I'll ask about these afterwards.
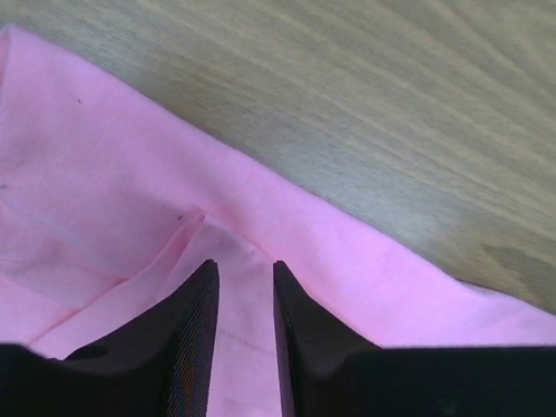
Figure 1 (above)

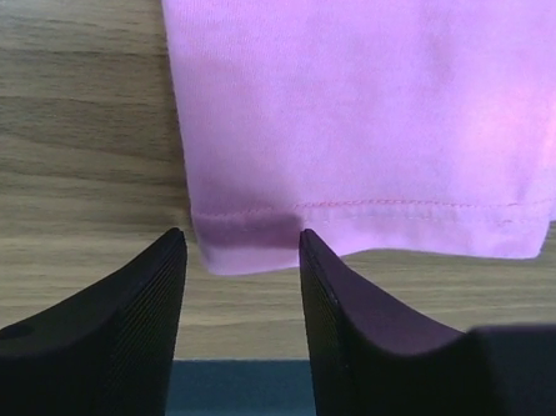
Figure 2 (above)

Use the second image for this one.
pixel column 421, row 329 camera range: 3 inches
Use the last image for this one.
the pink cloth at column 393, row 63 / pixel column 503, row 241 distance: 3 inches
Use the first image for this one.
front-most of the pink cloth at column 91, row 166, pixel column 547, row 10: the pink cloth at column 91, row 166
